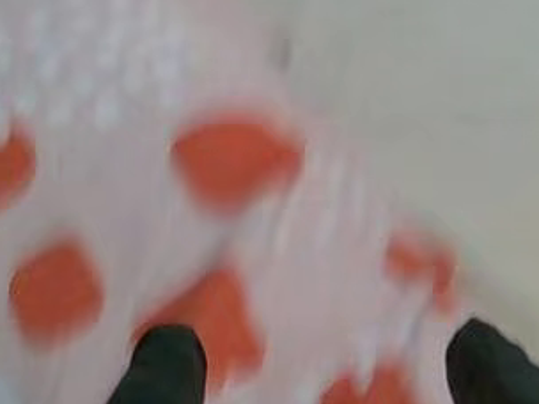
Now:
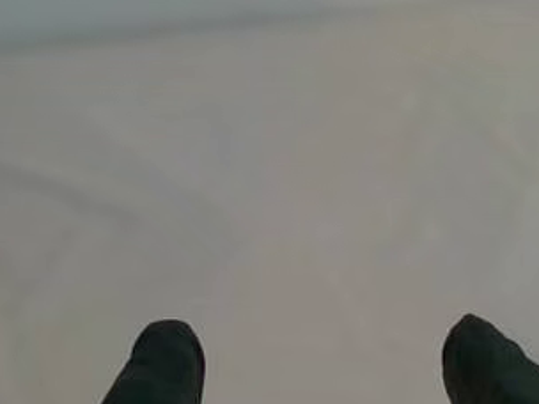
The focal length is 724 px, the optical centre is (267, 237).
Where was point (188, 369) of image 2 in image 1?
on the gripper
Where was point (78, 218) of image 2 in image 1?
out of view
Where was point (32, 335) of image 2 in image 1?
[316, 62]
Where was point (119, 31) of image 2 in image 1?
out of view
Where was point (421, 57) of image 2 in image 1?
out of view
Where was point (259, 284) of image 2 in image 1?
out of view
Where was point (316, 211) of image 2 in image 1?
out of view
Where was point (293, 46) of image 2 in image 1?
out of view
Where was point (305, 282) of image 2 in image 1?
out of view
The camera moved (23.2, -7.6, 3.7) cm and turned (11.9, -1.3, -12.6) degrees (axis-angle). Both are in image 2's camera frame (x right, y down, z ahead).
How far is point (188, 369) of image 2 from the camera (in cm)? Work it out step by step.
Match in image 1: it moves with the camera, so can't triangulate
Estimated depth ≈ 9.0 cm
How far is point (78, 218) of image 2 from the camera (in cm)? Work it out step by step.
Match in image 1: out of view, so can't triangulate
Estimated depth ≈ 61.1 cm
